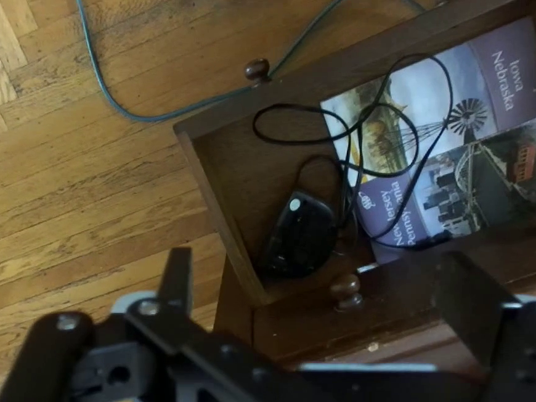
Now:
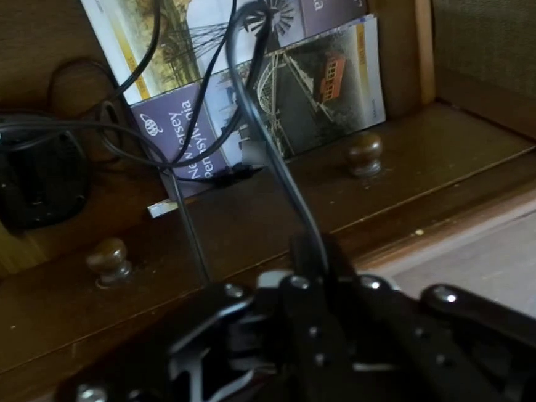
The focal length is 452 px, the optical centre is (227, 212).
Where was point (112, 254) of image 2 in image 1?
[349, 284]
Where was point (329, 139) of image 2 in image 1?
[523, 213]
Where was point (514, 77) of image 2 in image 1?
out of view
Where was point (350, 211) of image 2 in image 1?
out of view
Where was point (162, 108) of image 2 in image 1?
[375, 187]
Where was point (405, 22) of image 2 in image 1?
out of view
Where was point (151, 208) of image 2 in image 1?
[360, 269]
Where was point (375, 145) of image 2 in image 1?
out of view
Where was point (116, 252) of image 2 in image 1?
[353, 283]
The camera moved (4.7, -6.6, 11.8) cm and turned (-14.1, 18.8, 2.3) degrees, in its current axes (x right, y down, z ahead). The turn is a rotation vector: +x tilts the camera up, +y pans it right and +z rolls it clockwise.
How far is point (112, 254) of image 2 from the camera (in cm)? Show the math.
Same point in image 1: (349, 284)
Lens distortion: small
With the camera's turn undone = (349, 284) rotated by (14.1, -18.8, -2.3) degrees = (197, 169)
Shift in x = 197 - 112 = 85 px
Pixels from centre = 197 - 227 = -30 px
Depth = (focal length * move right - pixels from centre * move ahead) / shift = (452 * 4.7 - (-30) * 11.8) / 85 = (2124.4 - (-354)) / 85 = 2478.4 / 85 = 29.2 cm
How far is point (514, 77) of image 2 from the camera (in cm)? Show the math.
Same point in image 1: out of view, so can't triangulate
Depth by eye ~ 70.5 cm
